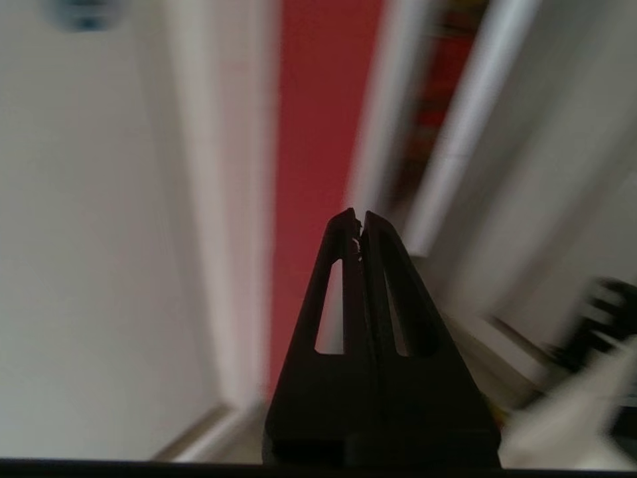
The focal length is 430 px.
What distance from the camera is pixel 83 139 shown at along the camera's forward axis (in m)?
0.449

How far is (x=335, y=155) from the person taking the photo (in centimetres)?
52.6

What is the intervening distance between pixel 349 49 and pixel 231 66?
144 millimetres

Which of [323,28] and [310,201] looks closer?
[323,28]

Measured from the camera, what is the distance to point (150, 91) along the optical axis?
1.559 feet

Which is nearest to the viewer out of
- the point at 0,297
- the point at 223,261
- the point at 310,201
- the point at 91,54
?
the point at 91,54

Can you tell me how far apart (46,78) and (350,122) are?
0.300m

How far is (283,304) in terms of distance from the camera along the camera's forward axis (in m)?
0.828

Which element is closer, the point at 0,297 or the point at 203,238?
the point at 0,297

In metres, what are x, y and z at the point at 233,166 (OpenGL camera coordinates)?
(-0.114, 0.097, -0.580)

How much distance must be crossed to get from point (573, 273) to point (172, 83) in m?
1.070

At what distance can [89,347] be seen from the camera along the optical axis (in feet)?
2.048

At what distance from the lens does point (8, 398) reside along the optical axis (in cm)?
56.6

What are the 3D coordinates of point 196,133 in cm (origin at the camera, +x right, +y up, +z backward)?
(-15.3, 13.3, -54.4)

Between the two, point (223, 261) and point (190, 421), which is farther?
point (190, 421)

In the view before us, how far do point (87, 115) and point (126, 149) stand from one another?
60 mm

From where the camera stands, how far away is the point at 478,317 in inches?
55.07

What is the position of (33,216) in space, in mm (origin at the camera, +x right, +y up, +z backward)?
(-302, 24, -455)

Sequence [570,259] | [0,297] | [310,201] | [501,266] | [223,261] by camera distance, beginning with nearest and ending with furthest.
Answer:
1. [0,297]
2. [310,201]
3. [223,261]
4. [570,259]
5. [501,266]

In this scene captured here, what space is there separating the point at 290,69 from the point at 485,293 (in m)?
1.059

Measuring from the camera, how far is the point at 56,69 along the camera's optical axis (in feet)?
1.303

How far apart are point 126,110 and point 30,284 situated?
0.231 m

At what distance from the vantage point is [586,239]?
104.5 centimetres
